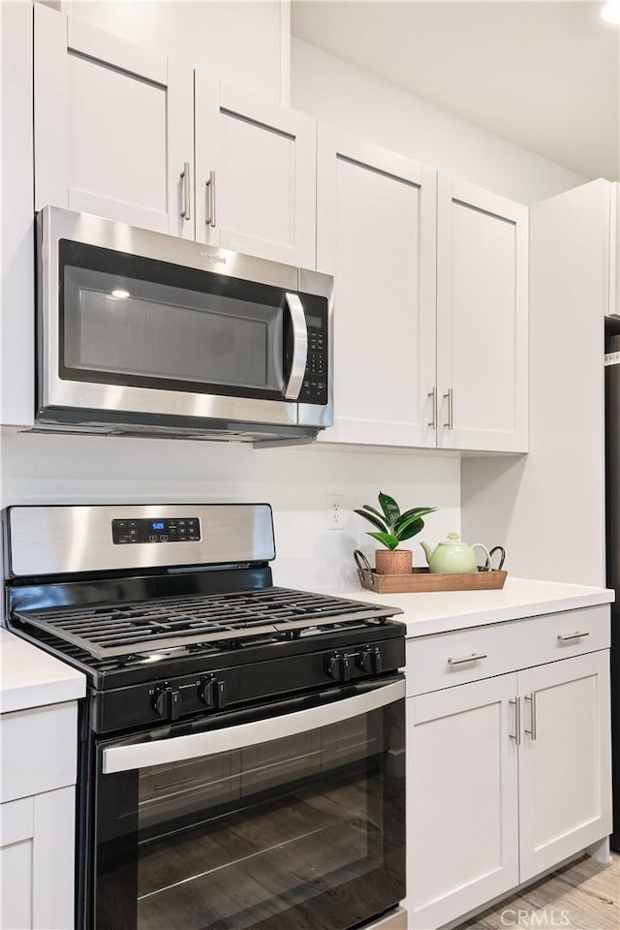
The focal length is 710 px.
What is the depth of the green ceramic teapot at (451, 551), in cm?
239.5
